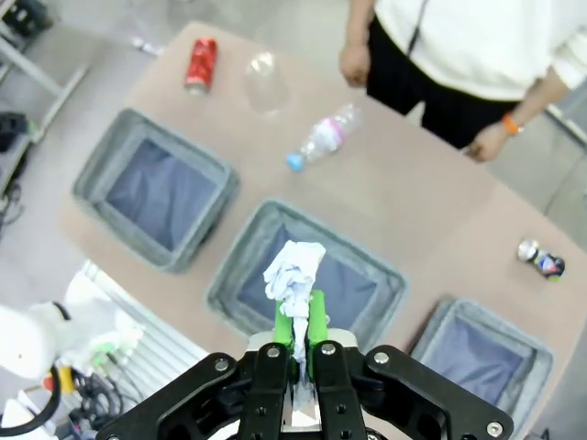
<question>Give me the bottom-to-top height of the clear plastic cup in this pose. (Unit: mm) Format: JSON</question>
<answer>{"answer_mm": 109}</answer>
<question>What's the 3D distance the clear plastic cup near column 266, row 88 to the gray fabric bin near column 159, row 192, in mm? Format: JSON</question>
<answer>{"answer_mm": 301}</answer>
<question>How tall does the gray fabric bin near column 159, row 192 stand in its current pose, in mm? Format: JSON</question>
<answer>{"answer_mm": 86}</answer>
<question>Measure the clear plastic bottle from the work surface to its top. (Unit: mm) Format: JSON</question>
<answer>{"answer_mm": 51}</answer>
